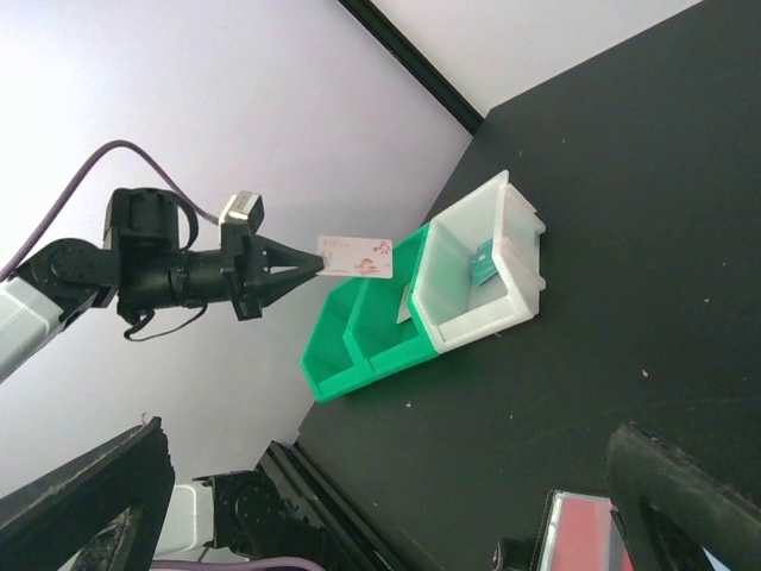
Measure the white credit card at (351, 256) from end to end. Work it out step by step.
Real size ≈ 8.1 cm
Endpoints: (319, 255), (392, 259)
Size in pixels = √((392 − 319)² + (259 − 255)²) = 73 px
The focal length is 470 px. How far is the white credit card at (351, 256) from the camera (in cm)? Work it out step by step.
Depth = focal length × real size / size in pixels = 470 × 8.1 / 73 = 52.2 cm
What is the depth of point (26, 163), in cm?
63.0
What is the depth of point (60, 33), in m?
0.644
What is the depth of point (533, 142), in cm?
69.0
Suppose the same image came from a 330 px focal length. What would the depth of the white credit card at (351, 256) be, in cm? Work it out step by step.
Depth = focal length × real size / size in pixels = 330 × 8.1 / 73 = 36.6 cm
